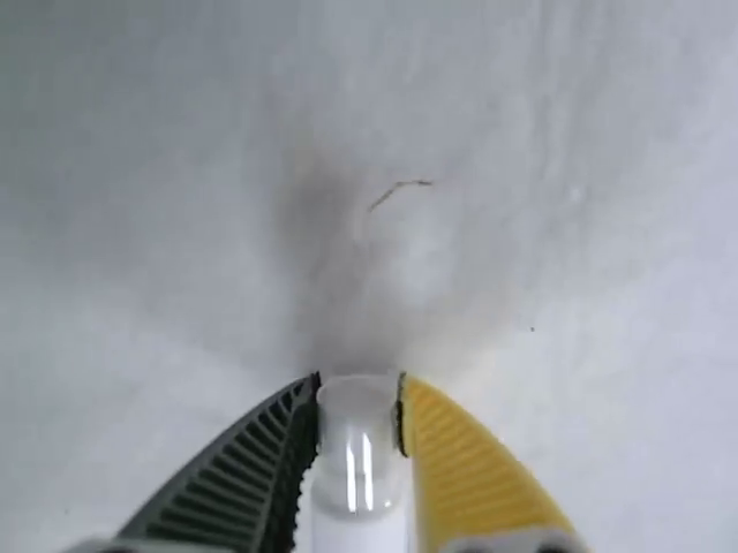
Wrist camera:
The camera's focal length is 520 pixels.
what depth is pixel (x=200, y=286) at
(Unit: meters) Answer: About 0.131 meters.
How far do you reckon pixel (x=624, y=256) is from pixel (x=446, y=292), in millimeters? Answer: I'd say 42 millimeters.
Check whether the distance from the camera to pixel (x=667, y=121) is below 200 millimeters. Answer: Yes.
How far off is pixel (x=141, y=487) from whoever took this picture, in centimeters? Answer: 16.8 centimeters.
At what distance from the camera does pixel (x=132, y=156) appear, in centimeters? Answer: The depth is 11.7 centimeters.
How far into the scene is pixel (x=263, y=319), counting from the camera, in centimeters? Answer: 13.5 centimeters, roughly.
